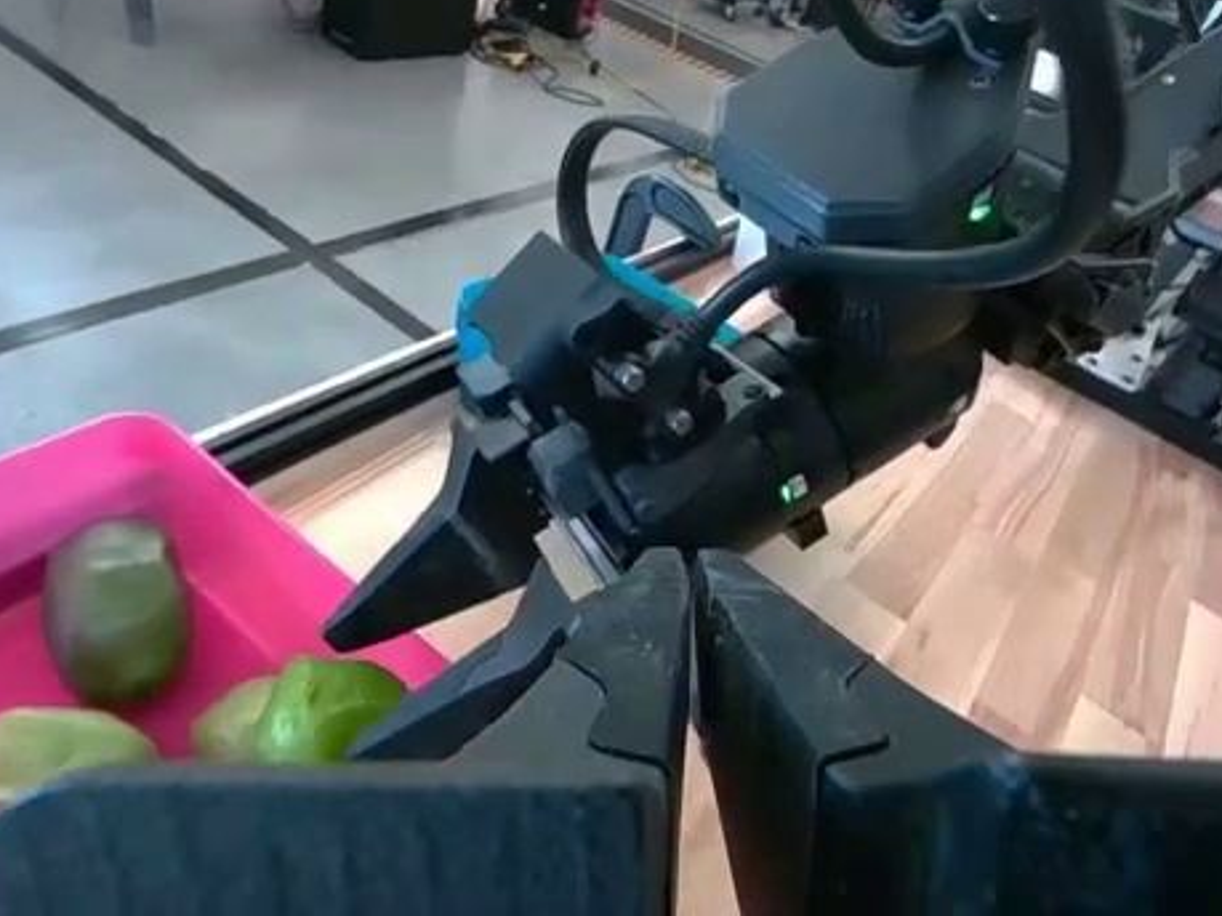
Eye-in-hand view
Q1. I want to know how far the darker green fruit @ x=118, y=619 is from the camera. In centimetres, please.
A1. 28

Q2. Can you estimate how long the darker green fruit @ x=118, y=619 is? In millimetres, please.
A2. 63

